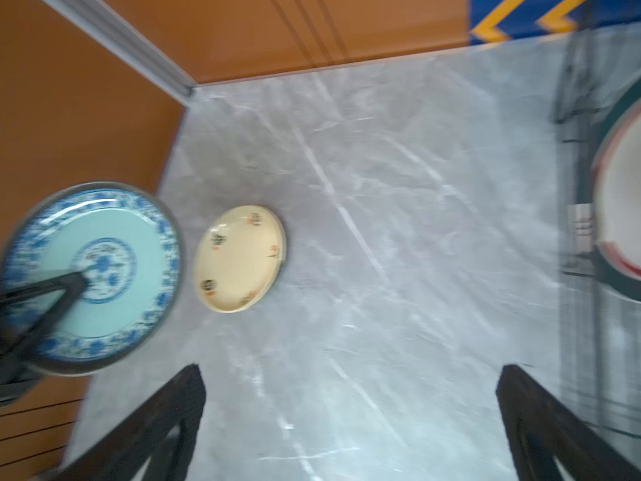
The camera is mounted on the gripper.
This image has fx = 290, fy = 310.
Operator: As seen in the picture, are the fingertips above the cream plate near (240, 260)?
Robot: no
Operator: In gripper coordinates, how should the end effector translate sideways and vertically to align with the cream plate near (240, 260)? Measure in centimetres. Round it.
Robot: 18 cm to the left, 18 cm down
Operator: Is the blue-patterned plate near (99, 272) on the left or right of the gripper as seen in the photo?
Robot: left
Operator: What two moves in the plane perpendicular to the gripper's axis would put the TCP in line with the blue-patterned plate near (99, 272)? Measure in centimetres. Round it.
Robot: 23 cm to the left, 8 cm down
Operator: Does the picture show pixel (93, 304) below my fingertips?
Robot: no
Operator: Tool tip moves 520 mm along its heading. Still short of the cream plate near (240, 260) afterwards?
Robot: no
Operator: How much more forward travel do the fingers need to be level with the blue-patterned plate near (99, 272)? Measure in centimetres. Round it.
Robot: ~16 cm
